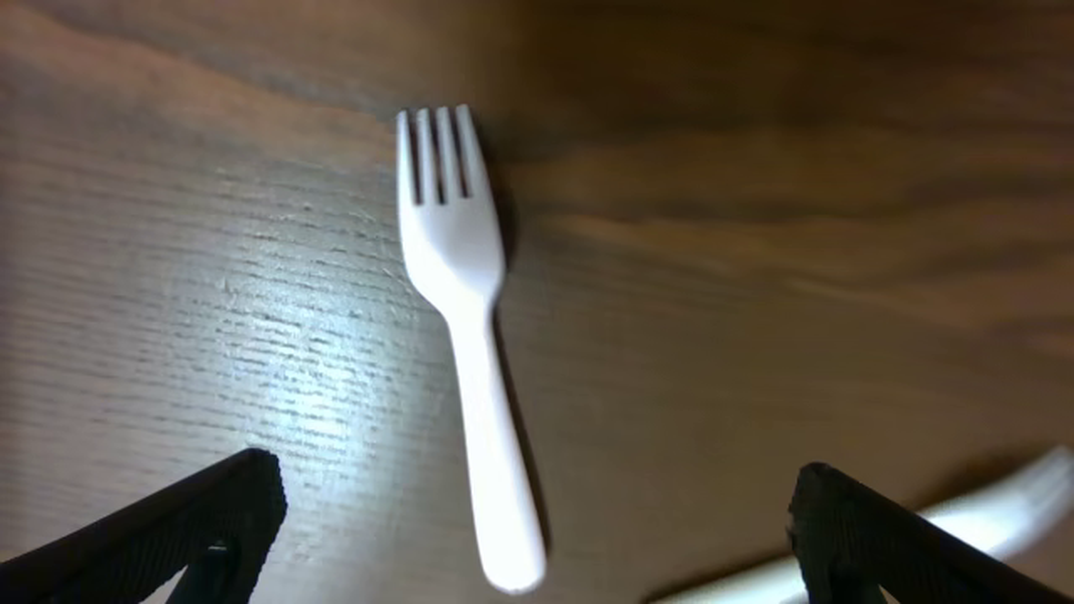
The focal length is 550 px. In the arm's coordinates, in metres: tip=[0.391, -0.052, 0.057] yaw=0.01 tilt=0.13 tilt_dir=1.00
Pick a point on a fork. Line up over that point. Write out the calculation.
Fork: pixel (448, 227)
Going straight down, the gripper lands at: (516, 345)
Error right in the image ≈ -0.018 m
Error up in the image ≈ 0.037 m
Image right, in the arm's axes = (cos(yaw), sin(yaw)) = (cos(0.01), sin(0.01)) = (1.000, 0.010)
Image up, in the arm's axes = (-sin(yaw), cos(yaw)) = (-0.010, 1.000)
Move = error right × image right + error up × image up = -0.018 × (1.000, 0.010) + 0.037 × (-0.010, 1.000) = (-0.018, 0.037) m
Target = tip + move = (0.391, -0.052) + (-0.018, 0.037) = (0.373, -0.015) m
Length of the move = √((-0.018)² + 0.037²) = 0.041 m
Lined up already (within 0.02 m)? 0.041 ≥ 0.02, so no
